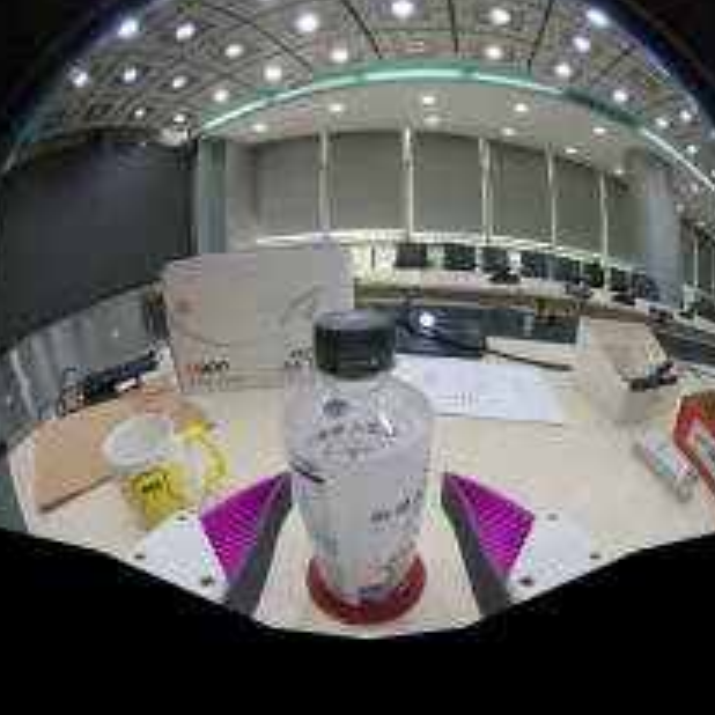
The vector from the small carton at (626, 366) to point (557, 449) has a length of 270 mm.
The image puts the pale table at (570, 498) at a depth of 225 mm.
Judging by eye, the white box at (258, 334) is 454 mm from the camera.
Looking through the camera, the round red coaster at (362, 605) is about 153 mm away.
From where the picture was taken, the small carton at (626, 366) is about 380 mm away.
